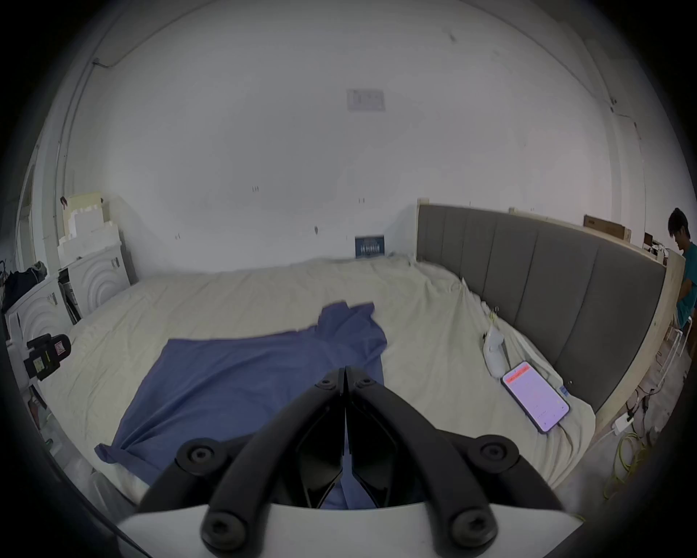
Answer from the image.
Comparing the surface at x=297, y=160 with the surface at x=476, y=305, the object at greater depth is the surface at x=297, y=160.
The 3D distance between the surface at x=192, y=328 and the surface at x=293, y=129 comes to 43.4 inches.
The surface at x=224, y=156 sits 37.1 inches from the camera.
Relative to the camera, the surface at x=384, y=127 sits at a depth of 38.4 inches.
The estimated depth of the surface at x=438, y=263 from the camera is 34.1 inches.
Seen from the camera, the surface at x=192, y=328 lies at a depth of 21.0 inches.
